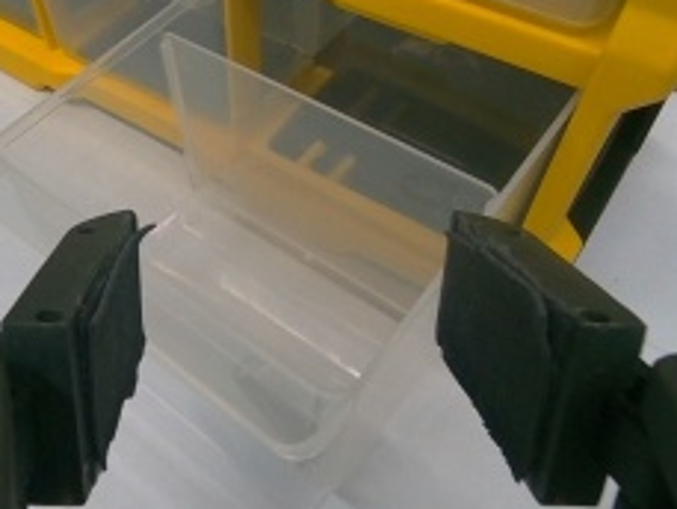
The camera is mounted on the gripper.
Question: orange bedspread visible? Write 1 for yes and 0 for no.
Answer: 0

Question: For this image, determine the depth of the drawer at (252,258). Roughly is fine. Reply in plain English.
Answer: The scene depth at the drawer at (252,258) is 11 in.

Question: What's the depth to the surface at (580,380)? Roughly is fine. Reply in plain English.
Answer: The estimated depth of the surface at (580,380) from the camera is 3 in.

